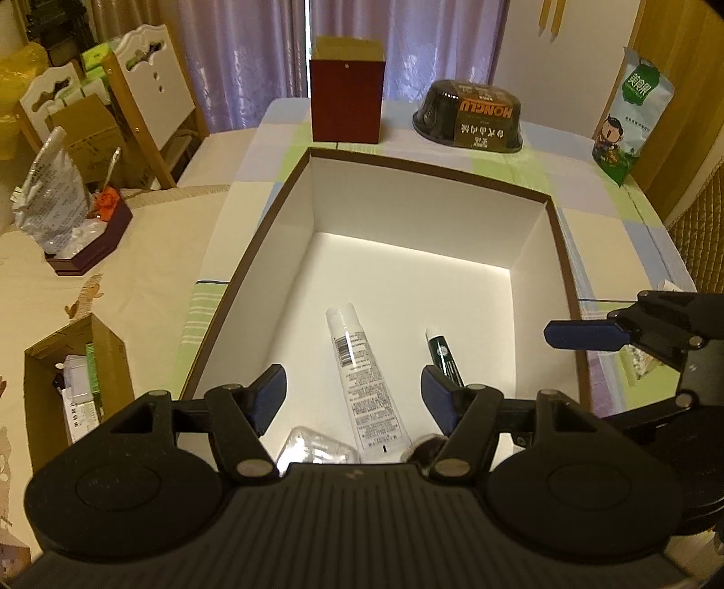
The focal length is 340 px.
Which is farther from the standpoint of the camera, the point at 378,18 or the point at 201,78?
the point at 201,78

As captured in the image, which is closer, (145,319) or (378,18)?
(145,319)

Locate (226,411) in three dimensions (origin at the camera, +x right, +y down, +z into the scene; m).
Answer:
(-0.035, 0.034, 0.084)

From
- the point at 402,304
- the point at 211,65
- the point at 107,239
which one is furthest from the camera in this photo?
the point at 211,65

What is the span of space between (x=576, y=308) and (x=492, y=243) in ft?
0.498

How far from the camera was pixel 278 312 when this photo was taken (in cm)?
31.2

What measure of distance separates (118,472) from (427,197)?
32.2 centimetres

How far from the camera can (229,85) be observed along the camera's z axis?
1279 mm

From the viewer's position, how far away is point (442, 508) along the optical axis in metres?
0.047

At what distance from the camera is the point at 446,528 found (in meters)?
0.042

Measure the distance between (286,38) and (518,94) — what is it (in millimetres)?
982

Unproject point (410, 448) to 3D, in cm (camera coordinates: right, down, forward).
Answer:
(4.3, 12.3, 23.6)

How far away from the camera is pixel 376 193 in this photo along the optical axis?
33.0cm

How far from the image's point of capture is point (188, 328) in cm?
31.5

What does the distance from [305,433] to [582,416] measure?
20.8 cm

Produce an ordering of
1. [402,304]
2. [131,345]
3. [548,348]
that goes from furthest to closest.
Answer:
[131,345], [402,304], [548,348]

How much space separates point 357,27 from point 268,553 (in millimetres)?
1560

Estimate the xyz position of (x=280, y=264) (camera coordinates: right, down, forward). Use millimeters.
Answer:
(-65, -20, 292)

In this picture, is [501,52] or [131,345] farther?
[501,52]

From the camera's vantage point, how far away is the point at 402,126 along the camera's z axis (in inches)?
21.49

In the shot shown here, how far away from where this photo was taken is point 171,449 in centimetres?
6.0

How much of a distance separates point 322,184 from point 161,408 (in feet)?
0.949

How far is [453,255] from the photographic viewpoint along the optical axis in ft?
1.224
